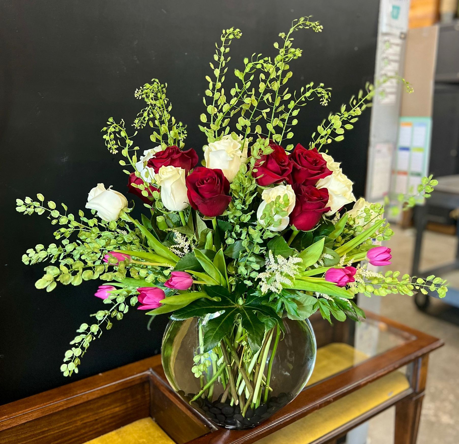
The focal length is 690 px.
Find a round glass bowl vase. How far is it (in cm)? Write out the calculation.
Position in the image: (255, 367)
Edge pixels: (164, 371), (311, 371)
Size in the image = 311 - 164 = 147 px
True size ≈ 25.0 cm
Depth = focal length × true size / size in the image = 690 × 25.0 / 147 = 117.3 cm
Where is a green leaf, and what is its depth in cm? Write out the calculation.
Position in the image: (321, 288)
Edge pixels: (286, 287), (353, 295)
Size in the image = √((353 - 286)² + (295 - 287)²) = 67 px
True size ≈ 10.4 cm
Depth = focal length × true size / size in the image = 690 × 10.4 / 67 = 107.1 cm
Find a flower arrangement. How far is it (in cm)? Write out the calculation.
Position in the image: (229, 226)
Edge pixels: (39, 287), (428, 178)
Size in the image = √((428 - 39)² + (287 - 178)²) = 404 px
True size ≈ 64.0 cm
Depth = focal length × true size / size in the image = 690 × 64.0 / 404 = 109.3 cm
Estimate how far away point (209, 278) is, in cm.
108.5
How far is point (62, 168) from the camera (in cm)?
128.2
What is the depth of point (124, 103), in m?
1.329
